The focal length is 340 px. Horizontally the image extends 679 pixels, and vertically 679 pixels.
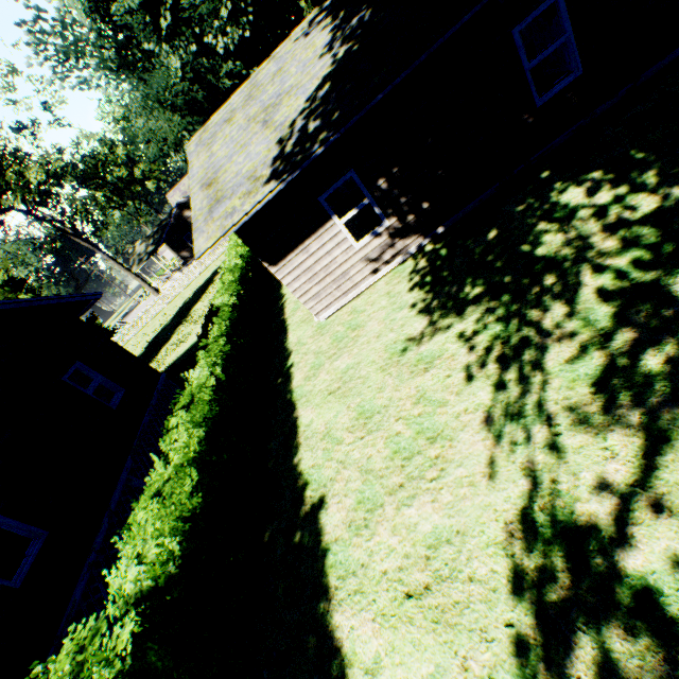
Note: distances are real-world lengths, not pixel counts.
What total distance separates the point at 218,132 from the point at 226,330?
5.97 meters

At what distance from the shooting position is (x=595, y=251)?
5.32 metres

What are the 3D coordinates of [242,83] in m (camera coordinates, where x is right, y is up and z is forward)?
(-10.46, 27.62, 36.59)

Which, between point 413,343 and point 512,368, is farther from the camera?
point 413,343

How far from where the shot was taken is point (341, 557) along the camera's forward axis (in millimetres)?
4645

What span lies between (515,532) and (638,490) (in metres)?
1.20

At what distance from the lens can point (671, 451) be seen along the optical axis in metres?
3.22

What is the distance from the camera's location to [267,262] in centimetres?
873

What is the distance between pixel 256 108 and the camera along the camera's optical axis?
30.1 ft

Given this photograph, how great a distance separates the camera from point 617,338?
13.9 feet

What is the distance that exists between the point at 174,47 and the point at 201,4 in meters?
2.69

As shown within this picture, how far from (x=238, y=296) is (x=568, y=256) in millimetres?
9996

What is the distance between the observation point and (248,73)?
36656 mm

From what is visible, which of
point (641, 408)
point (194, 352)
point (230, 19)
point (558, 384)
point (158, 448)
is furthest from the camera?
point (230, 19)

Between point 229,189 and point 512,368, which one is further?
point 229,189

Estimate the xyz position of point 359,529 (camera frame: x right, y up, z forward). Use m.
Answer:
(0.27, -2.66, 4.75)

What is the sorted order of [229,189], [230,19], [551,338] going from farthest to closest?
1. [230,19]
2. [229,189]
3. [551,338]

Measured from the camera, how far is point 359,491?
5168 mm

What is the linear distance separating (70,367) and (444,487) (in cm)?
1075

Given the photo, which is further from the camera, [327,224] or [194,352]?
[194,352]

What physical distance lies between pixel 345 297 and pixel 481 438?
584 centimetres

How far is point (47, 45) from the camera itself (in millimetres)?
17891

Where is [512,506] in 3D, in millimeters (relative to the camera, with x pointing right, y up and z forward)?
(1917, -1847, 3752)
